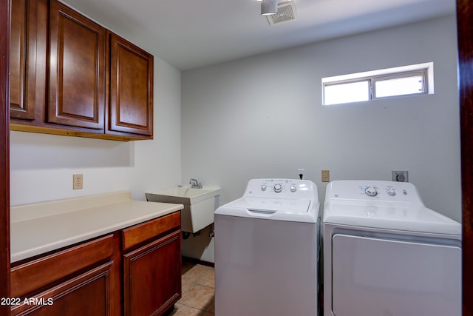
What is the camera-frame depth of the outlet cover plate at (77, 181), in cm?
166.1
